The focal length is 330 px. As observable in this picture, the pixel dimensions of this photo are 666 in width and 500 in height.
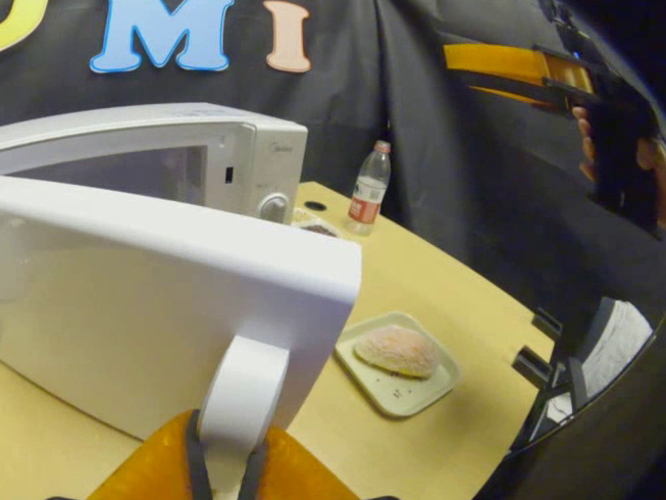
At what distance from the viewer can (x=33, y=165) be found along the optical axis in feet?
0.609

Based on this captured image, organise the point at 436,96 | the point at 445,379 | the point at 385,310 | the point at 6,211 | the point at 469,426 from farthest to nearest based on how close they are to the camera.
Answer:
the point at 436,96
the point at 385,310
the point at 445,379
the point at 469,426
the point at 6,211

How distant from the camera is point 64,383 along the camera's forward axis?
0.567ft

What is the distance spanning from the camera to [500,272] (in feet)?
3.684

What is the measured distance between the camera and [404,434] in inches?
12.53

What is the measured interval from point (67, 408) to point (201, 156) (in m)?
0.353

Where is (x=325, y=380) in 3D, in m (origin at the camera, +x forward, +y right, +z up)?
(0.368, -0.001, -0.176)

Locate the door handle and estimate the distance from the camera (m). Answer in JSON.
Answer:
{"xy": [239, 396], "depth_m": 0.097}

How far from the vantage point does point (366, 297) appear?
1.774ft

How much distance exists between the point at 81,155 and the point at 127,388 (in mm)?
233

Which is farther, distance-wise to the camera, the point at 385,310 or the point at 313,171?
the point at 313,171

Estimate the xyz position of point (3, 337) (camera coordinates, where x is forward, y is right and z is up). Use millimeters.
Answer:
(155, -264, -79)

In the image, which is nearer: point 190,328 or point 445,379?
point 190,328

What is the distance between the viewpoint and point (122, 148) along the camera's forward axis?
0.811ft

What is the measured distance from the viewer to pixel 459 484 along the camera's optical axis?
26.6cm

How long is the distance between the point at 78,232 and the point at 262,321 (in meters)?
0.083

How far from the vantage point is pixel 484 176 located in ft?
3.338

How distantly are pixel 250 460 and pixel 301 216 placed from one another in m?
0.654
